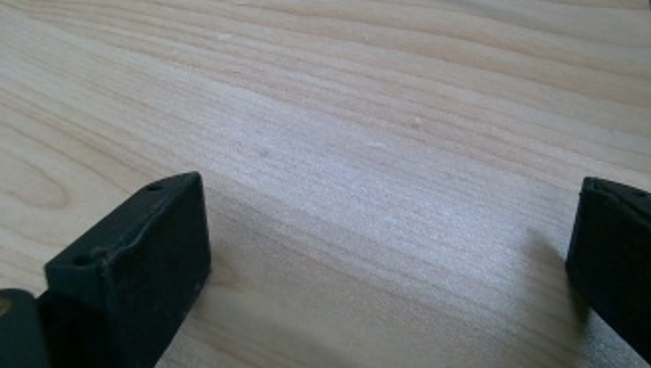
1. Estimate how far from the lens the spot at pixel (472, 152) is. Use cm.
The spot at pixel (472, 152) sits about 11.1cm away.
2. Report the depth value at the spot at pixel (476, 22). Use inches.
Around 5.2in.
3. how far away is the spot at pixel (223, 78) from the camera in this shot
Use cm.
12.6cm.
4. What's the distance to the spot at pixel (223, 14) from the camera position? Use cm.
13.7cm.
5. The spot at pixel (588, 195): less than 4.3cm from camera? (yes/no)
No
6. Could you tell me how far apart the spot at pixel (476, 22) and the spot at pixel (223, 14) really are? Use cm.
Just about 7.9cm.
